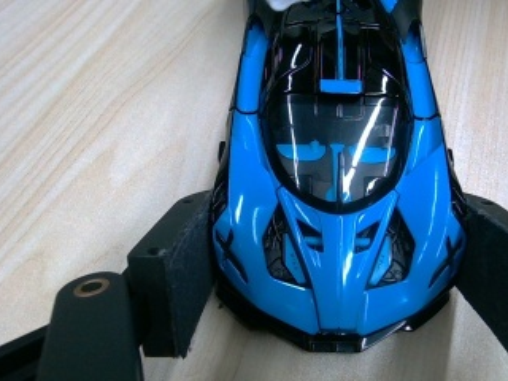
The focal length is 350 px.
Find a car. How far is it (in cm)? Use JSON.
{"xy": [337, 202], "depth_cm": 9.0}
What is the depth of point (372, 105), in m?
0.089
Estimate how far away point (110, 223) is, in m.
0.111
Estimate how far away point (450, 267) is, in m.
0.078
